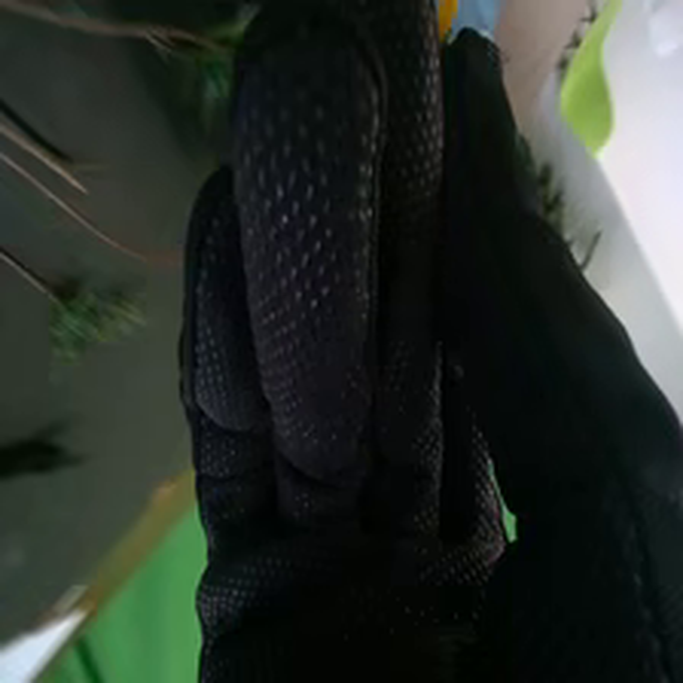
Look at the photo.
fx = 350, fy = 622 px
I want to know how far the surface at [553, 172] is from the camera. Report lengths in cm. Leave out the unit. 275
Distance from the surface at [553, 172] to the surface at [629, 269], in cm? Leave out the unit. 68
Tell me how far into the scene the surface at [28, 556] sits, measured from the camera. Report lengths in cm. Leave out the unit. 23
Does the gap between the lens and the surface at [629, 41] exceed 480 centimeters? no
